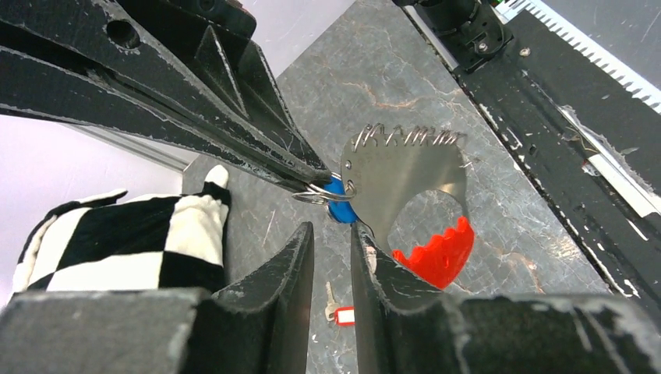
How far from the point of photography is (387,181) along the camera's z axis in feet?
0.48

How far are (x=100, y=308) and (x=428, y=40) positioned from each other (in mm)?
576

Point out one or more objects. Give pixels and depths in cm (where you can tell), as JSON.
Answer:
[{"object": "flat silver metal plate", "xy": [405, 175], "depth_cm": 15.1}, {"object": "red-and-white tag", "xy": [347, 315]}, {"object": "small silver keyring", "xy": [315, 195]}, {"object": "blue tag", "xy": [340, 207], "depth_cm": 14.0}]

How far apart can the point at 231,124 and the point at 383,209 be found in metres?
0.07

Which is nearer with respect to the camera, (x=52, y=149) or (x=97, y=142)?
(x=52, y=149)

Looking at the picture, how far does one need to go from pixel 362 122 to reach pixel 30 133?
716mm

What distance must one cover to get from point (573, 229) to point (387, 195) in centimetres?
26.3

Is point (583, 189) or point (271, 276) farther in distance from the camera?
point (583, 189)

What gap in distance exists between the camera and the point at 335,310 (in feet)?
1.48

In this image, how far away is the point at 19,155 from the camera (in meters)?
0.68

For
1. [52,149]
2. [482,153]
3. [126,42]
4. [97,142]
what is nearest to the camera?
[126,42]

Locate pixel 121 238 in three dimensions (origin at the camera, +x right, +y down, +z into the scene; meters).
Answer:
(-0.350, 0.083, 0.547)

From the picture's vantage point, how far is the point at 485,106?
0.42 m

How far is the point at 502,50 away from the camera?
1.404 ft

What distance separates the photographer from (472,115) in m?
0.42

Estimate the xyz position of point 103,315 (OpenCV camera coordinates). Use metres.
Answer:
(-0.022, 0.012, 0.032)

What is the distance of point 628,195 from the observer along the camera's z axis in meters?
0.30

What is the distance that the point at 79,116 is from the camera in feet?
0.36
